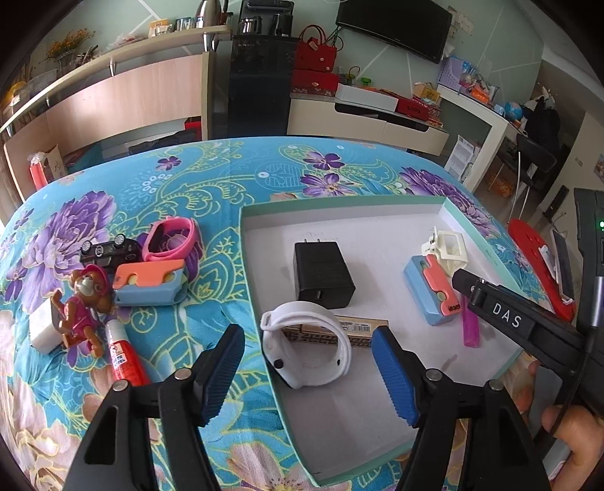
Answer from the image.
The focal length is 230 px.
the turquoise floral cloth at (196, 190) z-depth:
25.8 cm
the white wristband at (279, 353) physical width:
4.6 cm
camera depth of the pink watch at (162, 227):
20.4 cm
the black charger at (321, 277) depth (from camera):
16.9 cm
